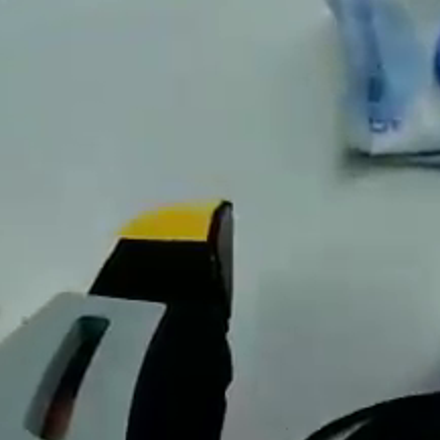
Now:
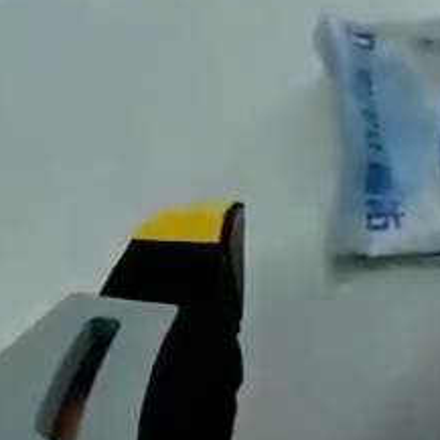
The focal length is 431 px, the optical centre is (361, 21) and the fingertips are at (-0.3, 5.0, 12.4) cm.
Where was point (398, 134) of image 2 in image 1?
[394, 58]
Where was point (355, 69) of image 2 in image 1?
[357, 6]
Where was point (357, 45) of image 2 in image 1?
out of view
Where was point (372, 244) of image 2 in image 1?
[373, 144]
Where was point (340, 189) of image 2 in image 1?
[344, 102]
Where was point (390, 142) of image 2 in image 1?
[387, 64]
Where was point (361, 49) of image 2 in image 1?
out of view
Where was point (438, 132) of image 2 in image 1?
[430, 57]
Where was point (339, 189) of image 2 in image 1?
[343, 103]
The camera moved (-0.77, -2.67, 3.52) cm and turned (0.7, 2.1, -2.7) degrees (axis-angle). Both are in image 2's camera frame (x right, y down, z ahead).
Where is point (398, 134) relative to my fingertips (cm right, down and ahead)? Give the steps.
Same point in image 1: (394, 58)
Lens distortion: small
Without the rotation = (394, 58) rotated by (-0.7, -2.1, 2.7) degrees = (376, 64)
Disparity in y = 64 - 134 = -70 px
Pixels from centre = 64 - 21 = 43 px
Depth = (focal length * move down - pixels from centre * move ahead) / disparity = (431 * (-2.67) - 43 * 3.52) / (-70) = (-1150.77 - 151.36) / (-70) = -1302.13 / (-70) = 18.6 cm
Right of the camera = (x - centre x) * depth / focal length = (398 - 361) * 18.6 / 431 = 1.6 cm
Down from the camera = (y - centre y) * depth / focal length = (134 - 21) * 18.6 / 431 = 4.9 cm
Offset = (right, down, depth) - fingertips = (1.6, 4.9, 18.6) - (-0.3, 5.0, 12.4) = (1.9, -0.1, 6.2) cm
Is that point where the fingertips would close? no
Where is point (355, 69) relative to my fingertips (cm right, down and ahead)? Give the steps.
Same point in image 1: (357, 6)
Lens distortion: small
Without the rotation = (357, 6) rotated by (-0.7, -2.1, 2.7) degrees = (342, 11)
Disparity in y = 11 - 69 = -58 px
Pixels from centre = 11 - 21 = -10 px
Depth = (focal length * move down - pixels from centre * move ahead) / disparity = (431 * (-2.67) - (-10) * 3.52) / (-58) = (-1150.77 - (-35.2)) / (-58) = -1115.57 / (-58) = 19.2 cm
Right of the camera = (x - centre x) * depth / focal length = (355 - 361) * 19.2 / 431 = -0.3 cm
Down from the camera = (y - centre y) * depth / focal length = (69 - 21) * 19.2 / 431 = 2.1 cm
Offset = (right, down, depth) - fingertips = (-0.3, 2.1, 19.2) - (-0.3, 5.0, 12.4) = (0.0, -2.9, 6.8) cm
Is that point where the fingertips would close? no
